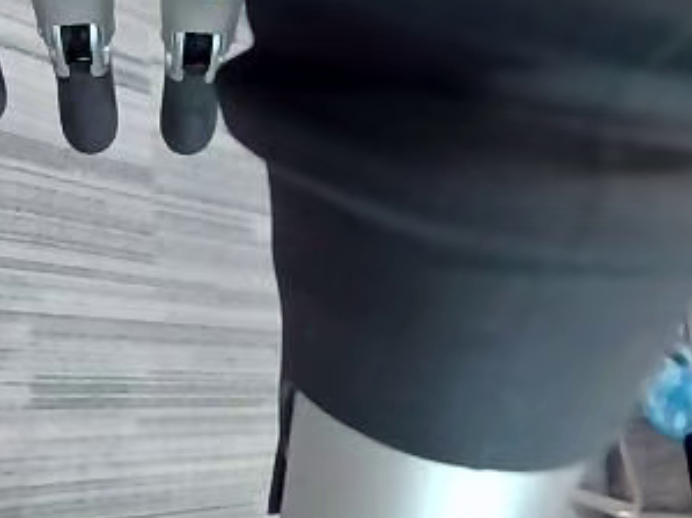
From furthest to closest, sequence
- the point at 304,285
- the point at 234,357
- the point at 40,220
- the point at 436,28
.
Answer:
the point at 234,357 > the point at 40,220 > the point at 304,285 > the point at 436,28

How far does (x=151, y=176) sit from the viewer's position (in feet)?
2.63

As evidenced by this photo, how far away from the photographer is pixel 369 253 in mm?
69

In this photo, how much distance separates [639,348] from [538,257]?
1.9 cm

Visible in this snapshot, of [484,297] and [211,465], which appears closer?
[484,297]

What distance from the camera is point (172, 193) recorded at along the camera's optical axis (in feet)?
2.70

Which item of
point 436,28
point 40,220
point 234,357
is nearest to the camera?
point 436,28

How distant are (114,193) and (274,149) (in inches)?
29.03

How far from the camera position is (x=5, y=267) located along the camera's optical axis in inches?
25.52

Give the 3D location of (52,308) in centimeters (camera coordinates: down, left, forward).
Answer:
(5.2, 30.4, 68.2)

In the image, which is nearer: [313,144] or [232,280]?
[313,144]

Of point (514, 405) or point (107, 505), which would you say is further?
point (107, 505)

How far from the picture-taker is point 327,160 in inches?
2.58

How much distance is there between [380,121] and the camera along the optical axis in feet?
0.21

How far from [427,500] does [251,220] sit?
85.0 centimetres

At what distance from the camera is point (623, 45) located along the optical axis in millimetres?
57

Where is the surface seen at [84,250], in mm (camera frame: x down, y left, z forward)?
(-8, 284, 719)

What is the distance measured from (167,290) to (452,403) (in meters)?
0.75

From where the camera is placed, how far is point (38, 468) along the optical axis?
651 mm

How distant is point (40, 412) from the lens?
0.66 m

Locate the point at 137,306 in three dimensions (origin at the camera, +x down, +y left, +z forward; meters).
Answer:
(0.054, 0.236, 0.762)

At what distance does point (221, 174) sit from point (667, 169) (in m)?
0.85

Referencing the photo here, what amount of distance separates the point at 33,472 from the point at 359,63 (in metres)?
0.70
